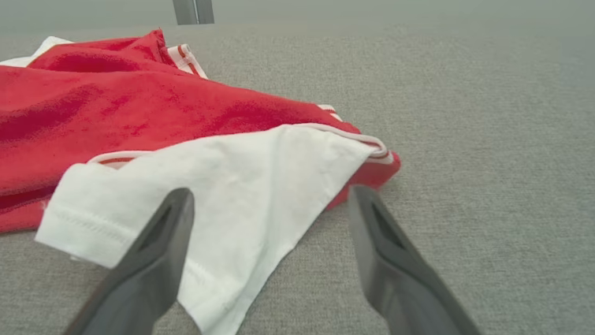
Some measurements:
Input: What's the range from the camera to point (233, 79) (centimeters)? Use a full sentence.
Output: In this image, the depth of point (233, 79) is roughly 30.6cm.
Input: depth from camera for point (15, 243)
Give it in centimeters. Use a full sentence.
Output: The estimated depth of point (15, 243) from the camera is 18.5cm.
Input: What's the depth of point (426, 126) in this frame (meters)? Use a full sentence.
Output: Measured from the camera, point (426, 126) is 0.265m away.
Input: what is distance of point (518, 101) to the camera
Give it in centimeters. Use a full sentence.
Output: The depth of point (518, 101) is 29.3cm.
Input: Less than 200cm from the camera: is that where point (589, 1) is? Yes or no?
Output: Yes
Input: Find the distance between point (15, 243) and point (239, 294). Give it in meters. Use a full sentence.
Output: Measured in 3D, the distance from point (15, 243) to point (239, 294) is 0.123m.
